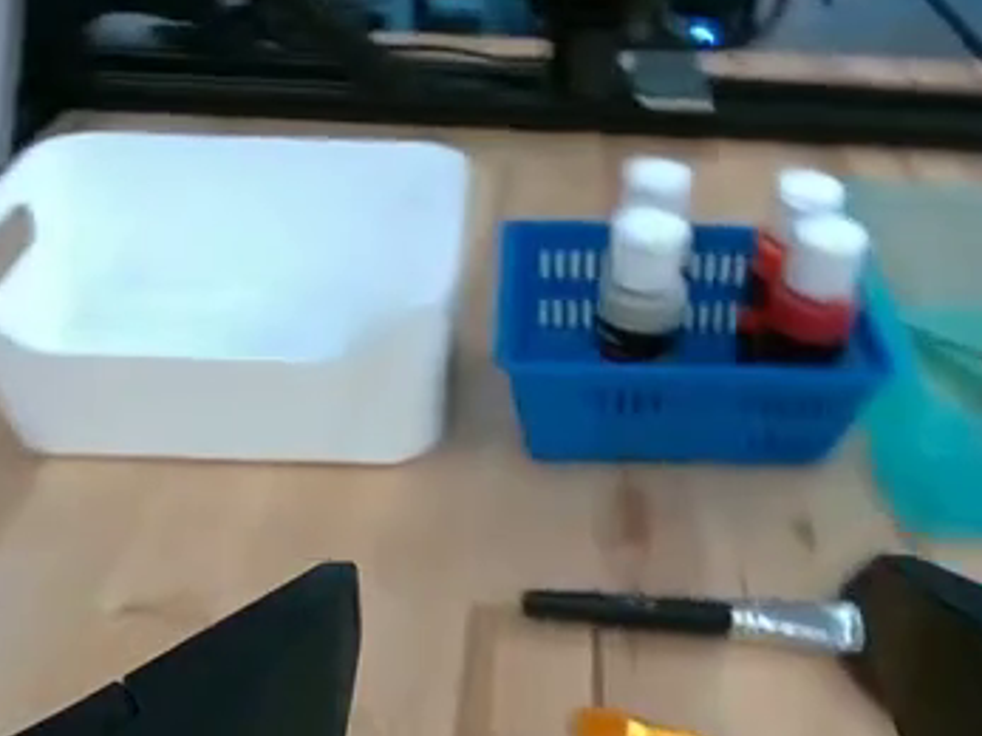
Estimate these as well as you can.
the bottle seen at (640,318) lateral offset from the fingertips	right 2 cm
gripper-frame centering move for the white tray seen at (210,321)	left 18 cm and down 4 cm
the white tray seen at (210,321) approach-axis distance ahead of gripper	34 cm
